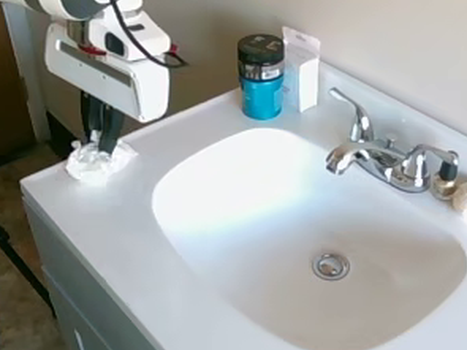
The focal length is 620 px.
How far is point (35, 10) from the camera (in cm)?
64.2
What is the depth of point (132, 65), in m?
0.718
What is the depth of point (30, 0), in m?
0.625
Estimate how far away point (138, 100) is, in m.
0.734
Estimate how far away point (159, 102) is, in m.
0.751
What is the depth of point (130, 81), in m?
0.738
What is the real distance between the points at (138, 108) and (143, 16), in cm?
11.6
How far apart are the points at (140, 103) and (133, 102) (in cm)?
1.5
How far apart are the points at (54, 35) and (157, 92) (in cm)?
17.7
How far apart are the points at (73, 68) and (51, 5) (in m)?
0.189
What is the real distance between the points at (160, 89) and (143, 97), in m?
0.027
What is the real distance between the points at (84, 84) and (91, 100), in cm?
2.7
